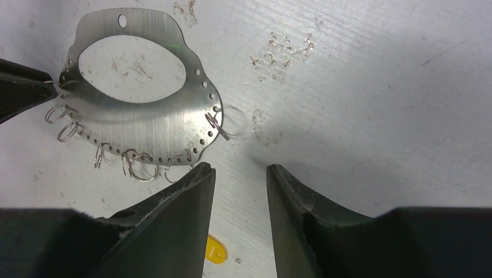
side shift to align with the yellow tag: 0.8in to the left
